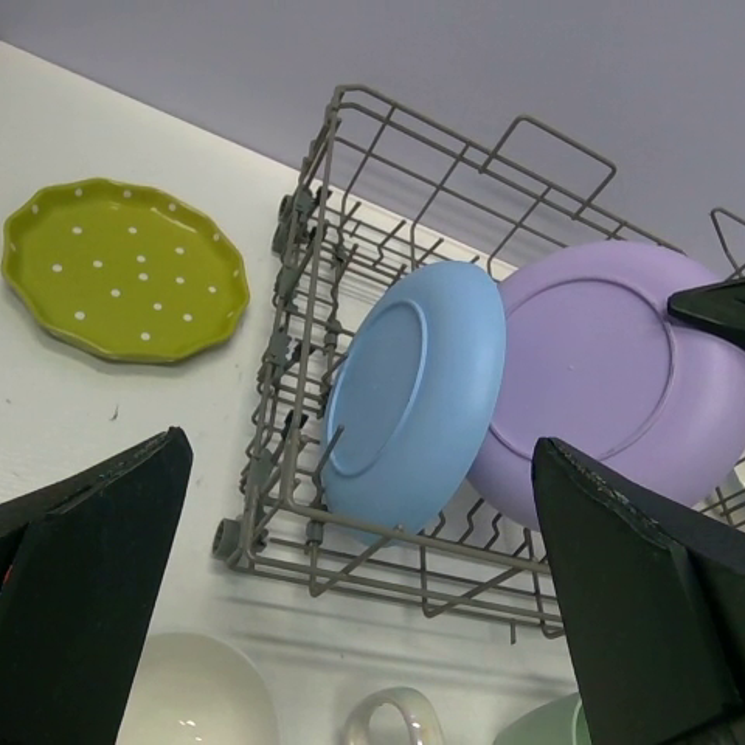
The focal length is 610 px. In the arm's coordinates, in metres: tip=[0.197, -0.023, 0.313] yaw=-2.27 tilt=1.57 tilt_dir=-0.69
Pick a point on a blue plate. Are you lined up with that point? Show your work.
Blue plate: pixel (413, 395)
Going straight down, the gripper lands at: (130, 694)
Offset right in the image ~ 0.088 m
Offset up in the image ~ 0.133 m
Image right, in the arm's axes = (cos(yaw), sin(yaw)) = (cos(-2.27), sin(-2.27)) = (-0.644, -0.765)
Image up, in the arm's axes = (-sin(yaw), cos(yaw)) = (0.765, -0.644)
Move = offset right * image right + offset up * image up = 0.088 * (-0.644, -0.765) + 0.133 * (0.765, -0.644) = (0.045, -0.153) m
New position = tip + move = (0.197, -0.023) + (0.045, -0.153) = (0.242, -0.176) m
Distance to move = sqrt(0.045**2 + (-0.153)**2) = 0.159 m
Lined up (within 0.02 m)? 0.159 >= 0.02, so no
